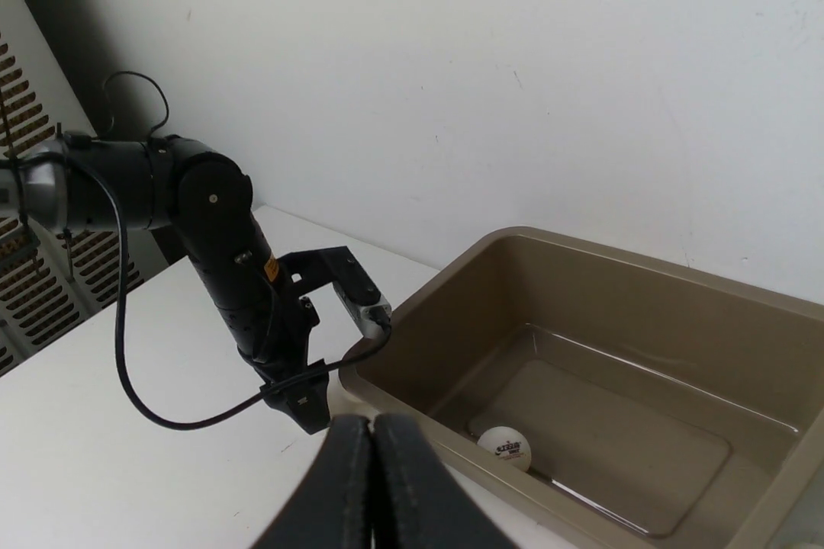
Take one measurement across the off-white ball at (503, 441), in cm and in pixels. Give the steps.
Real size: about 3.9 cm
Edge pixels: (485, 432), (531, 457)
Size in the image = sqrt((531 - 485)^2 + (457 - 432)^2) = 52 px
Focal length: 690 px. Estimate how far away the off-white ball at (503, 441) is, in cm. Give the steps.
Depth = focal length * real size / size in the image = 690 * 3.9 / 52 = 51.8 cm
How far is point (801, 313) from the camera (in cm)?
46.3
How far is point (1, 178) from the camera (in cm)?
39.6
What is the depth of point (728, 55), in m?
0.418
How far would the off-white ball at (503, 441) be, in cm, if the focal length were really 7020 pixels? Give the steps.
Depth = focal length * real size / size in the image = 7020 * 3.9 / 52 = 526.5 cm
